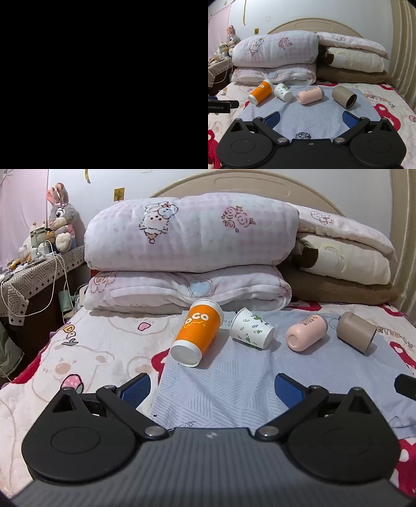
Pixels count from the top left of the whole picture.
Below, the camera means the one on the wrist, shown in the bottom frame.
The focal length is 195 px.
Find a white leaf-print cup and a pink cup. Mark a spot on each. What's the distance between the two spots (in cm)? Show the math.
White leaf-print cup: at (251, 329), depth ≈ 40.1 cm
Pink cup: at (307, 331), depth ≈ 38.5 cm
Offset across the image ≈ 12.5 cm
Depth offset = 40.1 − 38.5 = 1.6 cm
Total distance = √(offset across the image² + depth offset²) = √(12.5² + 1.6²) = 12.6 cm
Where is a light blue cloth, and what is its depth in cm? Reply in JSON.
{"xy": [220, 385], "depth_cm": 33.9}
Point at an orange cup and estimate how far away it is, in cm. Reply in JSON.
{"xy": [198, 332], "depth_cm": 37.5}
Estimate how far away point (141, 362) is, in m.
0.401
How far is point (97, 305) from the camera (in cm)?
52.8
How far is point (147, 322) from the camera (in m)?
0.534
